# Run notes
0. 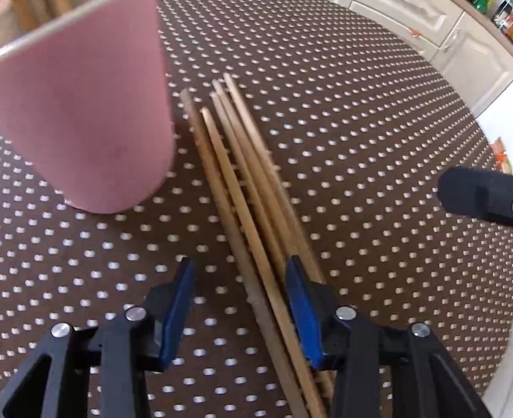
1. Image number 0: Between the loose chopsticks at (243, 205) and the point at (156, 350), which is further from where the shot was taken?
the loose chopsticks at (243, 205)
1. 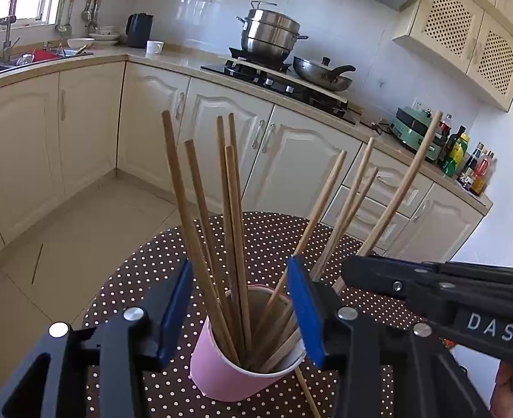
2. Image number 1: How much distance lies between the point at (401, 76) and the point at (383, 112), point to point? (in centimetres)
around 25.2 cm
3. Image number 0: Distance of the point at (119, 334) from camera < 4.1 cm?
no
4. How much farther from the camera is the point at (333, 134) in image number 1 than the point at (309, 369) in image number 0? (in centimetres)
85.0 cm
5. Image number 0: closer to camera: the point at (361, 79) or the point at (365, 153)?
the point at (365, 153)
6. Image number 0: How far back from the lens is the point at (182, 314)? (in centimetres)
around 9.0 cm
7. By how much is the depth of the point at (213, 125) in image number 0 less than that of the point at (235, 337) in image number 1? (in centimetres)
4.7 cm
